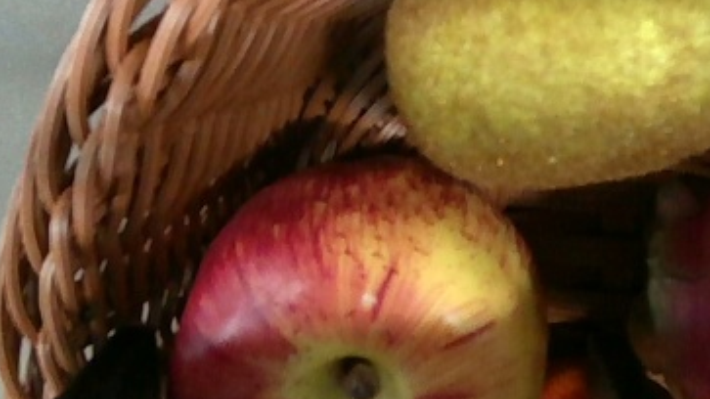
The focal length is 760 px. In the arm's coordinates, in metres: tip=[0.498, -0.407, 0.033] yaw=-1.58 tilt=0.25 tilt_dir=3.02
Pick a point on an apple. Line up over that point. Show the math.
Apple: pixel (358, 380)
Spot straight below the gripper: (373, 379)
Gap right in the picture ~ 0.001 m
Gap up in the picture ~ 0.024 m
Picture right, in the arm's axes = (cos(yaw), sin(yaw)) = (cos(-1.58), sin(-1.58)) = (-0.009, -1.000)
Picture up, in the arm's axes = (-sin(yaw), cos(yaw)) = (1.000, -0.009)
Move = gap right * picture right + gap up * picture up = 0.001 * (-0.009, -1.000) + 0.024 * (1.000, -0.009) = (0.024, -0.001) m
Goal = tip + move = (0.498, -0.407) + (0.024, -0.001) = (0.522, -0.408) m
Distance to move = sqrt(0.024**2 + (-0.001)**2) = 0.024 m
Lined up before the move (within 0.02 m)? 0.024 >= 0.02, so no
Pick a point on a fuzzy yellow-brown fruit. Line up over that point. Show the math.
Fuzzy yellow-brown fruit: pixel (591, 34)
Spot straight below the gripper: (373, 379)
Gap right in the picture ~ 0.036 m
Gap up in the picture ~ 0.084 m
Picture right, in the arm's axes = (cos(yaw), sin(yaw)) = (cos(-1.58), sin(-1.58)) = (-0.009, -1.000)
Picture up, in the arm's axes = (-sin(yaw), cos(yaw)) = (1.000, -0.009)
Move = gap right * picture right + gap up * picture up = 0.036 * (-0.009, -1.000) + 0.084 * (1.000, -0.009) = (0.084, -0.037) m
Goal = tip + move = (0.498, -0.407) + (0.084, -0.037) = (0.582, -0.444) m
Distance to move = sqrt(0.084**2 + (-0.037)**2) = 0.092 m
Lined up before the move (within 0.02 m)? 0.092 >= 0.02, so no
